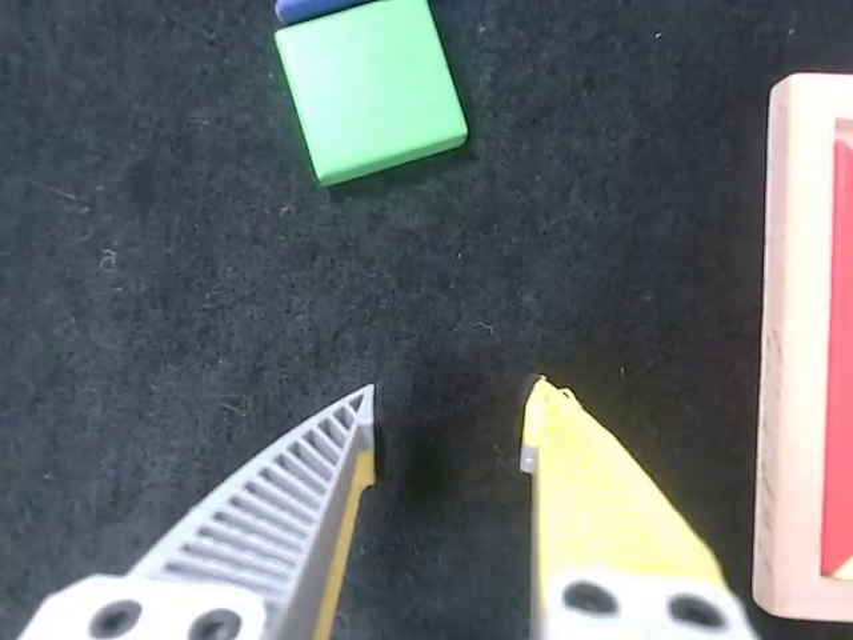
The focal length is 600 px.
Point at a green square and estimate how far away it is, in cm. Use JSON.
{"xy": [368, 88], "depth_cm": 14.8}
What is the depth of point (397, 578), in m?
0.15
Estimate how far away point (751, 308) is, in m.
0.15
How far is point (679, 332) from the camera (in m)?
0.15
